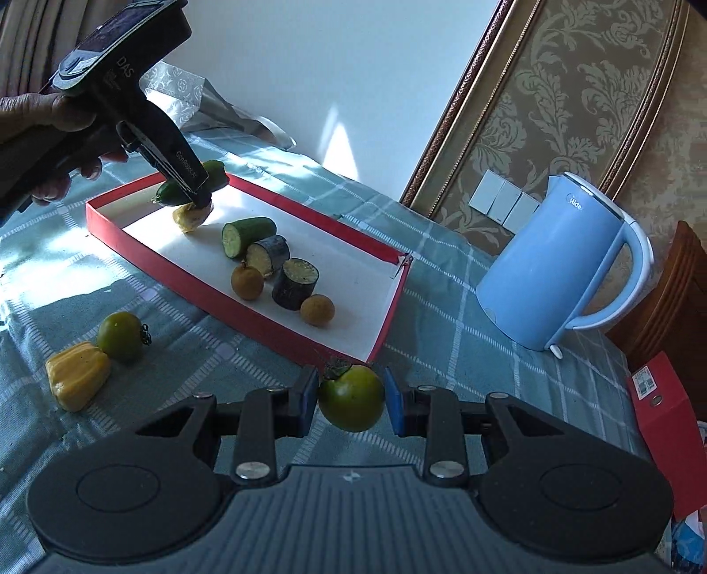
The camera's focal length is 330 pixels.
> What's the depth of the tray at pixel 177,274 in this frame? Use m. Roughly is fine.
It's about 0.24 m away.
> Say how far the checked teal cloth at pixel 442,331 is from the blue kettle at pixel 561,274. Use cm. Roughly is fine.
That's roughly 18 cm.
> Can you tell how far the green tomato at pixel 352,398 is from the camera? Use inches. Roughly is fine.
Depth: 5 in.
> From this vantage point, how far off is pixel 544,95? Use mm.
Maybe 487 mm.
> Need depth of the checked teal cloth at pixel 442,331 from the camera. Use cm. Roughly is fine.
Maybe 36 cm.
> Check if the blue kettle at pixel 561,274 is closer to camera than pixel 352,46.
yes
